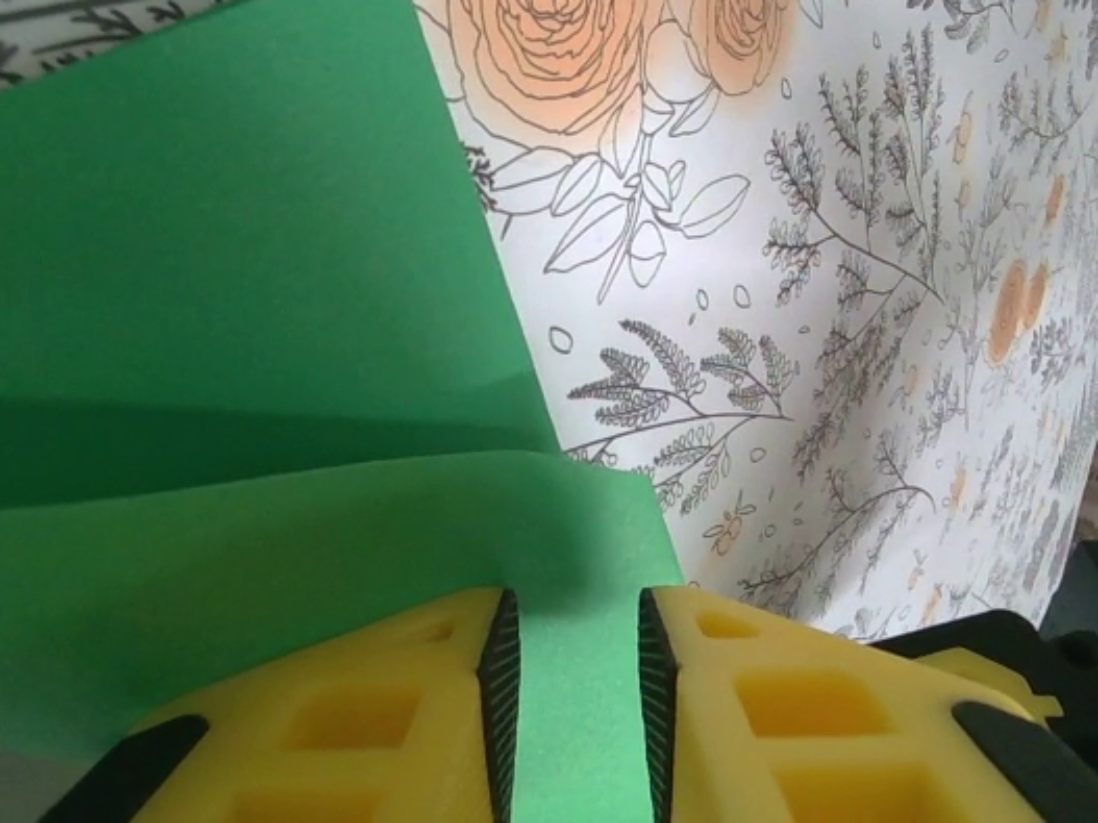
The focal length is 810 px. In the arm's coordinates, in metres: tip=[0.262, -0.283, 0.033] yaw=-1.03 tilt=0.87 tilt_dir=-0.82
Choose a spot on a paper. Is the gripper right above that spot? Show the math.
Paper: pixel (205, 346)
Spot straight below the gripper: (538, 599)
Offset right in the image ≈ -0.031 m
Offset up in the image ≈ 0.037 m
Image right, in the arm's axes = (cos(yaw), sin(yaw)) = (cos(-1.03), sin(-1.03)) = (0.515, -0.857)
Image up, in the arm's axes = (-sin(yaw), cos(yaw)) = (0.857, 0.515)
Move = offset right × image right + offset up × image up = -0.031 × (0.515, -0.857) + 0.037 × (0.857, 0.515) = (0.016, 0.046) m
New position = tip + move = (0.262, -0.283) + (0.016, 0.046) = (0.278, -0.237) m
Distance to move = √(0.016² + 0.046²) = 0.049 m
Lined up (within 0.02 m)? 0.049 ≥ 0.02, so no
